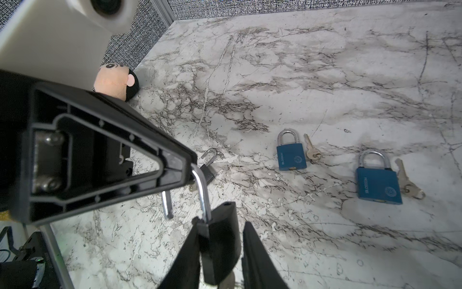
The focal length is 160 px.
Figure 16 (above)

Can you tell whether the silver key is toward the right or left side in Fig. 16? Right
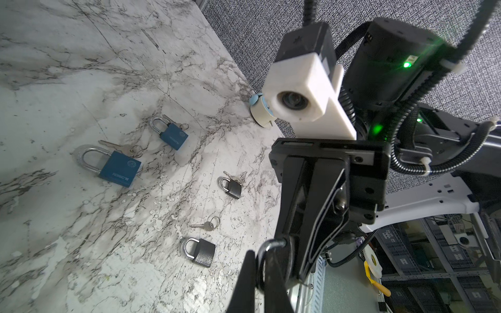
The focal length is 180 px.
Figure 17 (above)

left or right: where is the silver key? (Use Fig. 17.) Left
